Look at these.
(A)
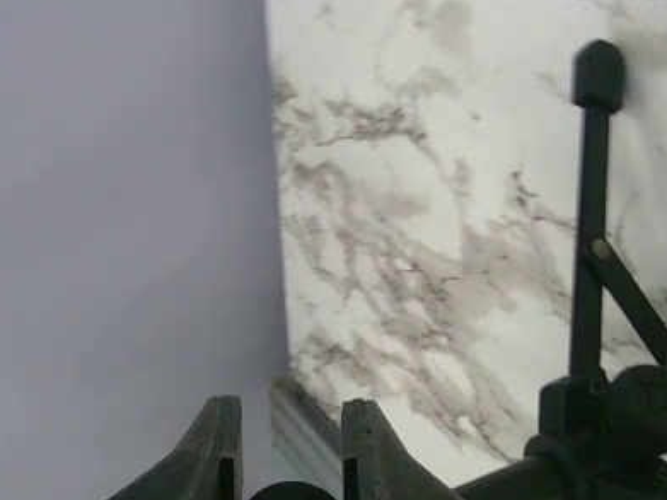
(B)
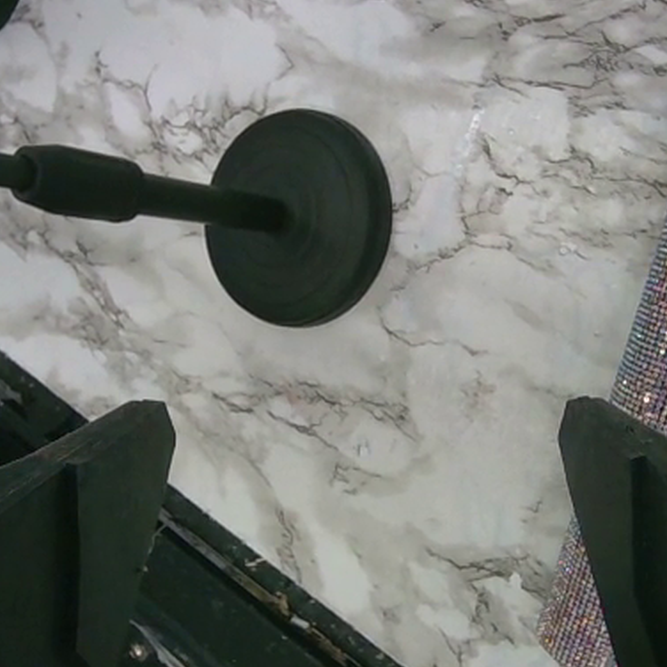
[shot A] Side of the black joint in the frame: right.
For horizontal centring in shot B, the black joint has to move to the right.
